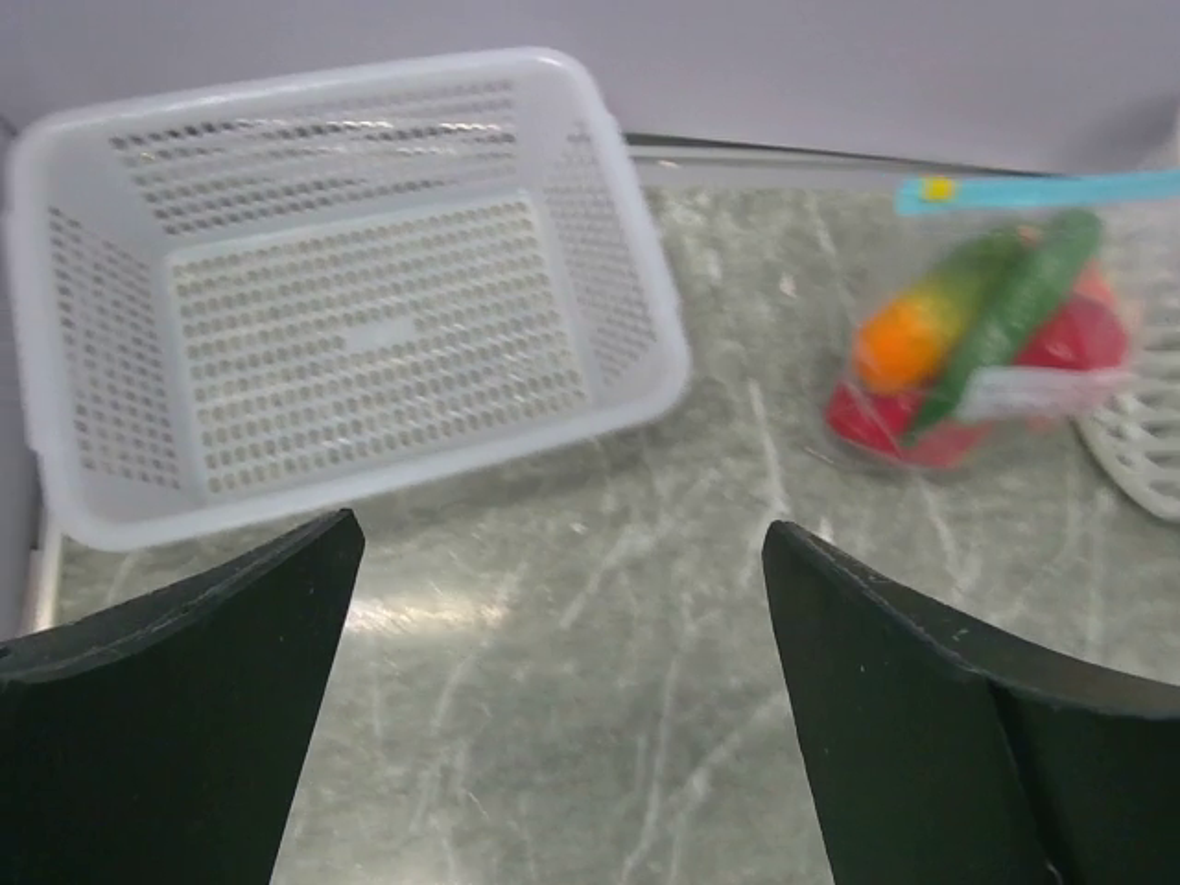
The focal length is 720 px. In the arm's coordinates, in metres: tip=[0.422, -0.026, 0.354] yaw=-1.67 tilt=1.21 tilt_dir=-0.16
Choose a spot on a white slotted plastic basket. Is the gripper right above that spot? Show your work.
White slotted plastic basket: at (318, 290)
Going straight down, the gripper lands at: (505, 638)
Error right in the picture ~ -0.145 m
Error up in the picture ~ 0.239 m
Picture right, in the arm's axes = (cos(yaw), sin(yaw)) = (cos(-1.67), sin(-1.67)) = (-0.099, -0.995)
Picture up, in the arm's axes = (-sin(yaw), cos(yaw)) = (0.995, -0.099)
Move = error right * picture right + error up * picture up = -0.145 * (-0.099, -0.995) + 0.239 * (0.995, -0.099) = (0.252, 0.121) m
Goal = tip + move = (0.422, -0.026) + (0.252, 0.121) = (0.674, 0.095) m
Distance to move = sqrt(0.252**2 + 0.121**2) = 0.280 m
Lined up (within 0.02 m)? 0.280 >= 0.02, so no
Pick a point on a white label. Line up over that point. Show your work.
White label: at (1002, 391)
Going straight down, the gripper lands at: (505, 638)
Error right in the picture ~ 0.269 m
Error up in the picture ~ 0.130 m
Picture right, in the arm's axes = (cos(yaw), sin(yaw)) = (cos(-1.67), sin(-1.67)) = (-0.099, -0.995)
Picture up, in the arm's axes = (-sin(yaw), cos(yaw)) = (0.995, -0.099)
Move = error right * picture right + error up * picture up = 0.269 * (-0.099, -0.995) + 0.130 * (0.995, -0.099) = (0.103, -0.281) m
Goal = tip + move = (0.422, -0.026) + (0.103, -0.281) = (0.525, -0.307) m
Distance to move = sqrt(0.103**2 + (-0.281)**2) = 0.299 m
Already lined up (within 0.02 m)? 0.299 >= 0.02, so no
